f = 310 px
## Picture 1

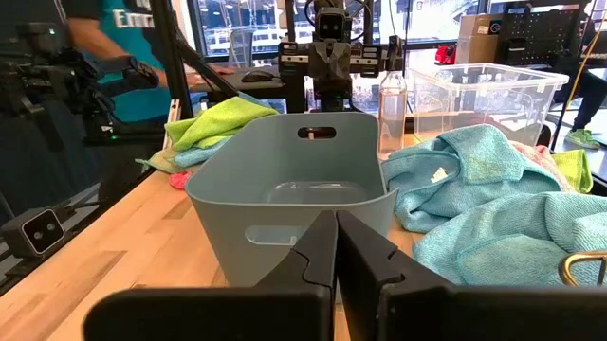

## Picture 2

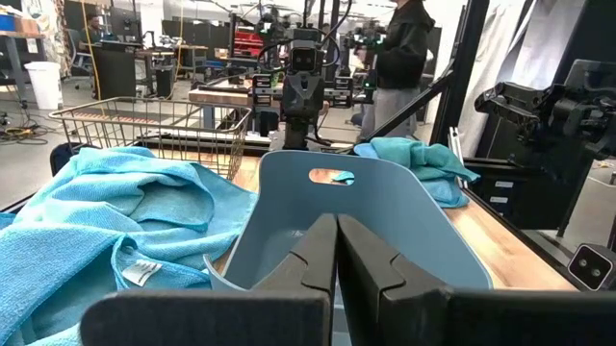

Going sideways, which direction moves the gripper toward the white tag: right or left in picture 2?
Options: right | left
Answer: left
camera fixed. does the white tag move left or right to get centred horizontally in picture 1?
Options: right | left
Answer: left
